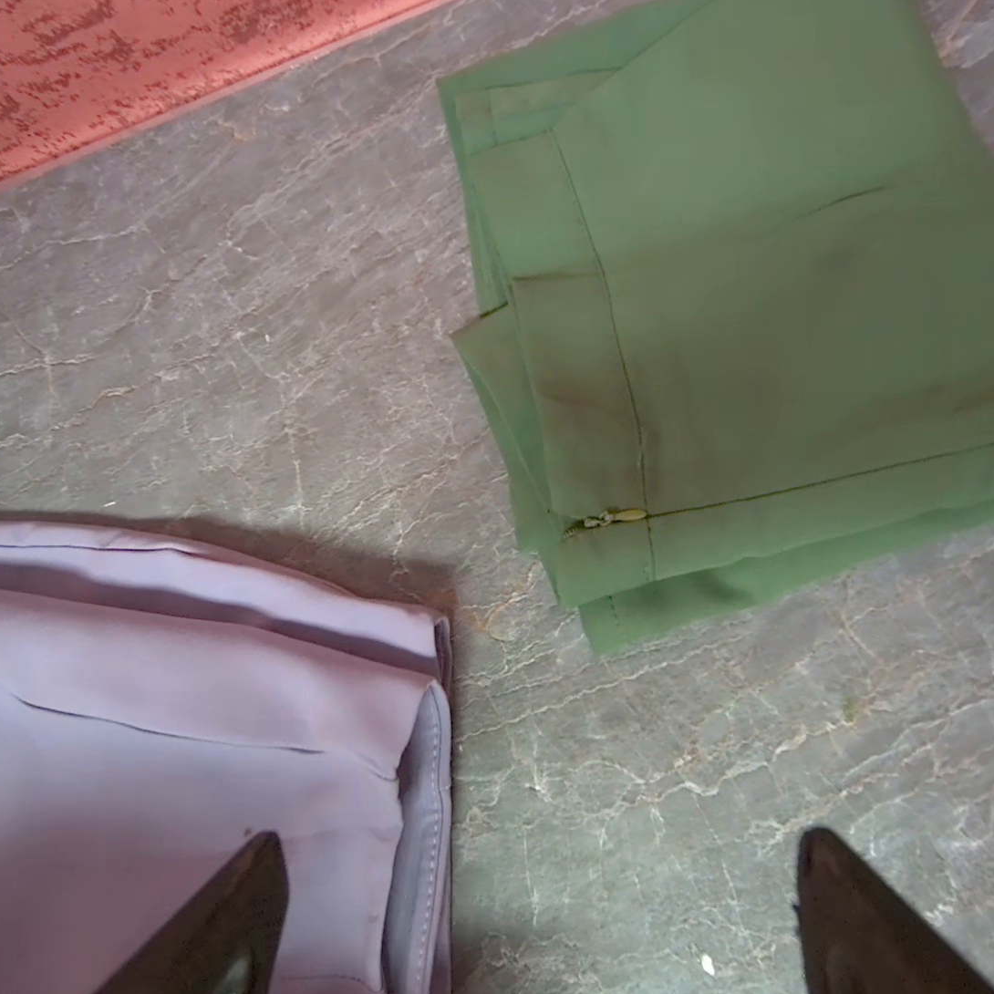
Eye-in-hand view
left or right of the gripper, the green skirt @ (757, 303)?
right

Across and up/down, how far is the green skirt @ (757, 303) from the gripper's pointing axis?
right: 8.0 centimeters; up: 5.6 centimeters

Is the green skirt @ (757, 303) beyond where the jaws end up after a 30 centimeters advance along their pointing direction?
no

